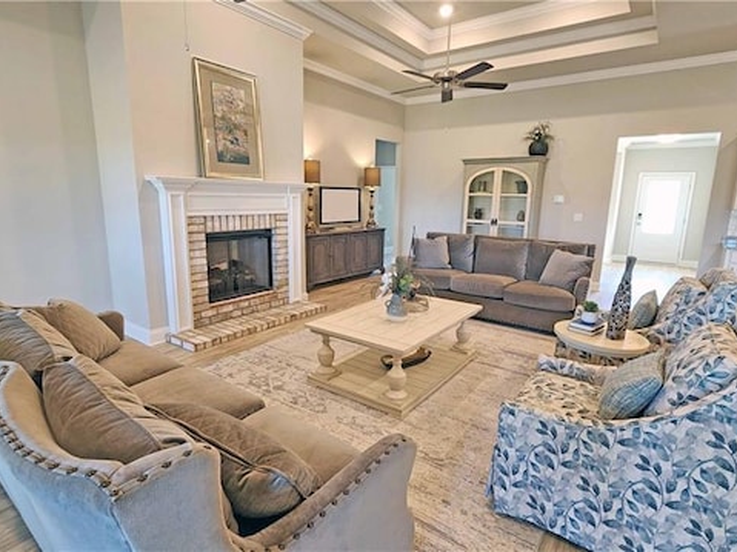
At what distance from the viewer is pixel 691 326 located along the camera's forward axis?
2402mm

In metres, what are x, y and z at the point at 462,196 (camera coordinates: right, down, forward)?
(1.64, -1.40, 7.27)

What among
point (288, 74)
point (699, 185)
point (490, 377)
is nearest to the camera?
point (490, 377)

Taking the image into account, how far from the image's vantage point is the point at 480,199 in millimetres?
6938

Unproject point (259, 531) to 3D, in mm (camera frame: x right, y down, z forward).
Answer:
(-260, 607, 982)

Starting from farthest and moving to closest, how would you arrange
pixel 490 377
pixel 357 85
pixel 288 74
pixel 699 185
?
1. pixel 699 185
2. pixel 357 85
3. pixel 288 74
4. pixel 490 377

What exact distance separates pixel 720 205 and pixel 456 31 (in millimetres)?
4030

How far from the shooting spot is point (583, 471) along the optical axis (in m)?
1.64

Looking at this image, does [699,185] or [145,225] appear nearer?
[145,225]

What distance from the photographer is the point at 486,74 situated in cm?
613

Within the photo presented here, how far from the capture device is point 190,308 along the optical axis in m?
4.06

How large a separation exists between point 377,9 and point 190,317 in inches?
156

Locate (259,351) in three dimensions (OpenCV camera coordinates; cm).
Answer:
(-99, 68, 375)

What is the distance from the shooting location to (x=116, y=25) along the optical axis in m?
3.39

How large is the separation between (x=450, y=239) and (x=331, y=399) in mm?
3090

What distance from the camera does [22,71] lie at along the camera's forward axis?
3.38 meters

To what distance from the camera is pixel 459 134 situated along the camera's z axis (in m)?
7.19

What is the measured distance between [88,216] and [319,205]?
300cm

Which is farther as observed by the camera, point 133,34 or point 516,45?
point 516,45

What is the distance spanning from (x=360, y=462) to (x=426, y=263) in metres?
4.17

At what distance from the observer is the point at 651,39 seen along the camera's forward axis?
186 inches

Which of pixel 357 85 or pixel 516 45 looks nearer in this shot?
pixel 516 45

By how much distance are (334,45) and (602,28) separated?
124 inches
